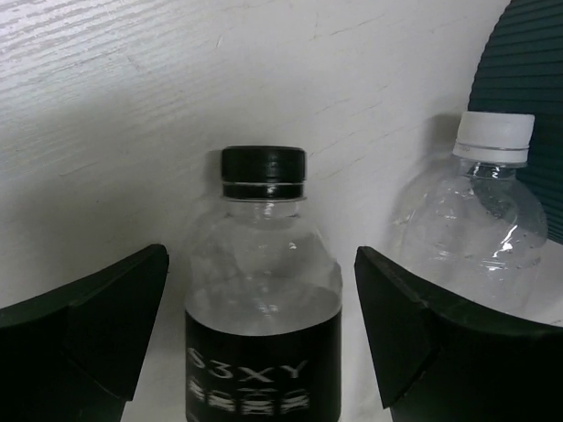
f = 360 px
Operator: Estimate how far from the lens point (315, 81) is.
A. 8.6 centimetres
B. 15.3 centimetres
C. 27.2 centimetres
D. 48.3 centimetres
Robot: B. 15.3 centimetres
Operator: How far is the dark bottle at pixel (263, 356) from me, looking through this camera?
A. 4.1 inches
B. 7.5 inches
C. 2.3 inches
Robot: A. 4.1 inches
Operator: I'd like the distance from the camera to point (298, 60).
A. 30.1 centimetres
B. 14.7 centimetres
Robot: B. 14.7 centimetres
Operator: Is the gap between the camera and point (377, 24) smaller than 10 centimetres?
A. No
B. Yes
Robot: A. No
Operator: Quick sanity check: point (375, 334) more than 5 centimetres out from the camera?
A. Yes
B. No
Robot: A. Yes
